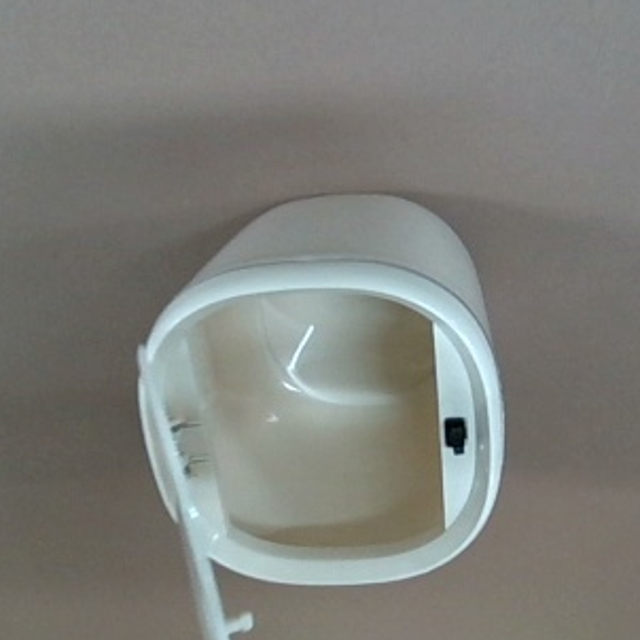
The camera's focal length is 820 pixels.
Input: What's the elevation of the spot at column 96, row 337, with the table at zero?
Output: It's 0.000 meters up.
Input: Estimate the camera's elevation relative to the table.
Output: It's 0.392 meters up.
